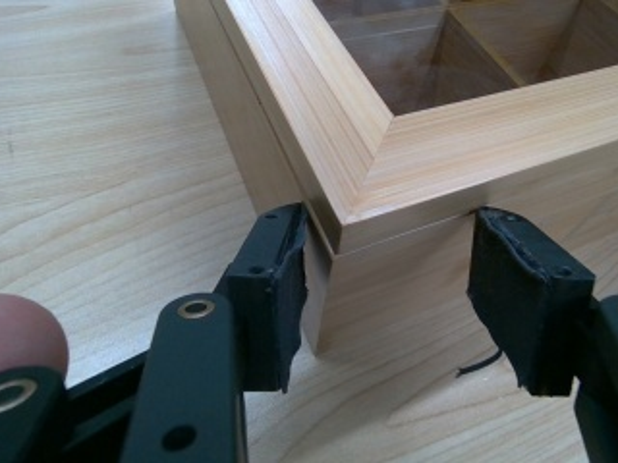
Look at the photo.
**Question:** am i right that point (286, 163) is further from camera than point (497, 440)
Return a boolean.
**Answer:** False

**Question:** Please determine how far apart point (286, 163) and point (377, 217) are.
**Answer:** ~1.3 inches

**Question:** In this picture, how far from the camera is point (122, 107)?
**Answer:** ~8.4 inches

**Question:** Compute the depth difference, point (45, 53) minus point (377, 217).
**Answer:** ~6.1 inches

**Question:** How far off is point (122, 107) from point (45, 53)?
**Answer:** ~2.4 inches

**Question:** Distance from camera to point (180, 263): does it exceed 3.7 inches? Return a boolean.
**Answer:** True

